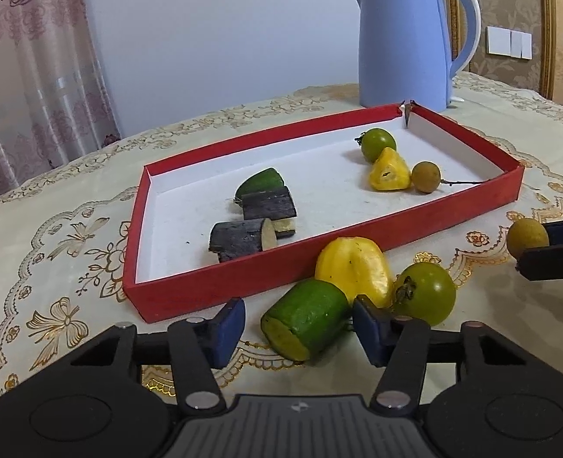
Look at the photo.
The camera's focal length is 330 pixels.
Input: Give me the range from the camera to the spot at column 434, row 32. Answer in centimetres.
Output: 38.1 cm, roughly.
Input: What's the distance from my viewpoint to the spot at column 289, row 328 (centimetres)?
Output: It's about 14.4 cm away.
Input: distance from the cream embroidered cloth at column 41, row 249 to the brown longan at column 526, row 236 (centimetres)?
Output: About 42.9 cm apart.
Input: From where this photo was taken, how far away is the green cucumber chunk at column 306, row 320 (centimetres)?
Output: Somewhere near 14.6 cm.
Input: Does the camera see the light blue electric kettle at column 406, row 36 from a shorter distance than the brown longan at column 526, row 236? (yes/no)
Output: No
